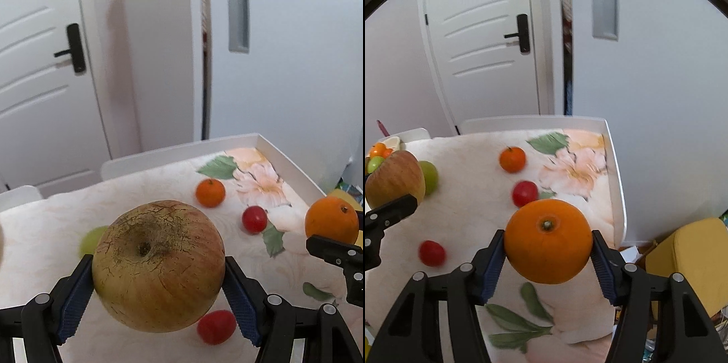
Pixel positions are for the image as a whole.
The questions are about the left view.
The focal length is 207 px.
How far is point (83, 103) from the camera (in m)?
0.941
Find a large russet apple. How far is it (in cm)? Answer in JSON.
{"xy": [159, 264], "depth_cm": 7.9}
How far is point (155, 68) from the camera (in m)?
0.479
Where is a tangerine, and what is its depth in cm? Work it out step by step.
Pixel: (210, 192)
Endpoints: (196, 200), (224, 186)
Size in pixels = sqrt((224 - 196)^2 + (200 - 186)^2) = 31 px
Physical size: about 3.9 cm
Distance from the camera = focal length * physical size / size in pixels = 207 * 3.9 / 31 = 26.0 cm
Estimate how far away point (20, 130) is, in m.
0.911
